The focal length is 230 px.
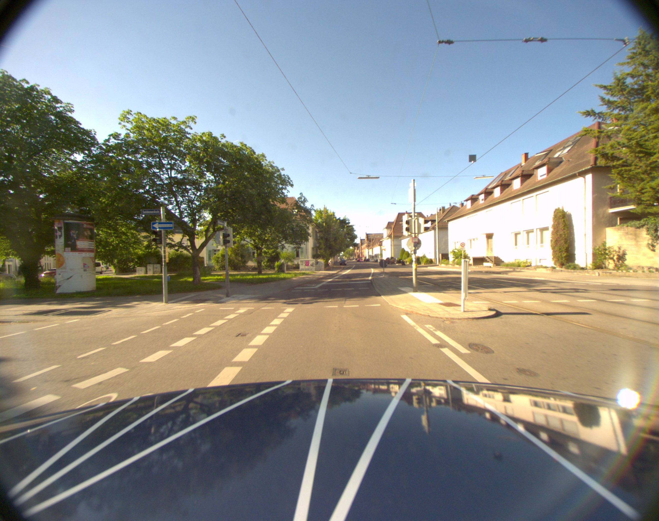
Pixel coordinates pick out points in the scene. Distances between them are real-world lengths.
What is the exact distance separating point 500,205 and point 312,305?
1096 inches

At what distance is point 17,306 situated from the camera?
959 cm

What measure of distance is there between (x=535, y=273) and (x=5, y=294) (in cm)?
3438

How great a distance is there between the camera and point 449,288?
1171 cm

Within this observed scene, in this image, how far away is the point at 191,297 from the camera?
10.8 meters

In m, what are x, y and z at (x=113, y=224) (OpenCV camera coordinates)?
(-15.24, -2.68, 16.22)

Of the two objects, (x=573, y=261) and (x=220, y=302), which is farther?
(x=573, y=261)

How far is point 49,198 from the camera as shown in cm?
1502

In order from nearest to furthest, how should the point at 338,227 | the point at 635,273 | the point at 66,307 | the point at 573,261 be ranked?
the point at 66,307, the point at 635,273, the point at 573,261, the point at 338,227

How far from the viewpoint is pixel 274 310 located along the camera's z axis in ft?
26.3

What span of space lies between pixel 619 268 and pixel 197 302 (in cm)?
2558

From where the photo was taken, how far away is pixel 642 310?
641 cm

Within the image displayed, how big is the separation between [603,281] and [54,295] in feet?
97.7

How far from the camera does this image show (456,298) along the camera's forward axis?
8843 mm

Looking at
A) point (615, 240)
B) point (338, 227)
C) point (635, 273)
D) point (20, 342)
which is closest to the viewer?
point (20, 342)

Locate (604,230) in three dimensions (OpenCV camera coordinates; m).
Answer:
(19.78, -2.38, 16.69)

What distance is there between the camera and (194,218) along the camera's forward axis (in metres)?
13.6

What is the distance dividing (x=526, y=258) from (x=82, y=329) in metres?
30.6

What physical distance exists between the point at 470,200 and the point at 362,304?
111ft

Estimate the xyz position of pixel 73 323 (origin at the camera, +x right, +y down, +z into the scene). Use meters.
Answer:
(-7.81, 1.82, 7.01)

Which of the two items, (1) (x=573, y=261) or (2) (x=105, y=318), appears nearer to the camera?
(2) (x=105, y=318)

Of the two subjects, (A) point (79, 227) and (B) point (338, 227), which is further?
(B) point (338, 227)

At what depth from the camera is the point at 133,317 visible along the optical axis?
7.56 metres
